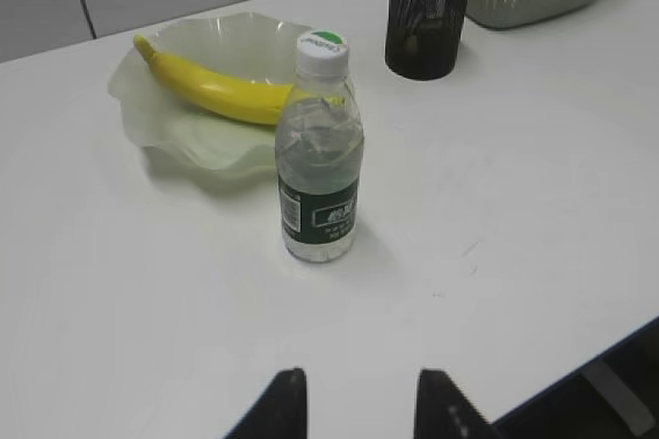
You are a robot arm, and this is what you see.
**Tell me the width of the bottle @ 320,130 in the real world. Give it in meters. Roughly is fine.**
0.06 m

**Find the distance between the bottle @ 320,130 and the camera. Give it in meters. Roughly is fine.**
0.35 m

